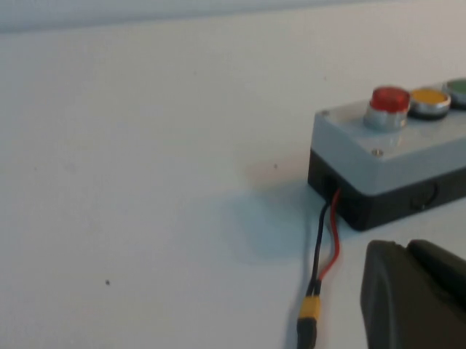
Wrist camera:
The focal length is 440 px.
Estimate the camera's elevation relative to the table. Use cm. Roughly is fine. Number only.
22

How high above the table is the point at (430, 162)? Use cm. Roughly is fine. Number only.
5

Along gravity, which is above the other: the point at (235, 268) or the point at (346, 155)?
point at (346, 155)

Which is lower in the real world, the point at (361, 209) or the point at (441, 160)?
point at (361, 209)

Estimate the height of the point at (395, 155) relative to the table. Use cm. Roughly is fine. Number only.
6

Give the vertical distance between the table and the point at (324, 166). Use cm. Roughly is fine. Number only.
3

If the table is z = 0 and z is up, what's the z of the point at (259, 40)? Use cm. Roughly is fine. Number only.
0

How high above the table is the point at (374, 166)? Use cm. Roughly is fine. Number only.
6

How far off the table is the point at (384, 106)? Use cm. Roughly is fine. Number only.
8

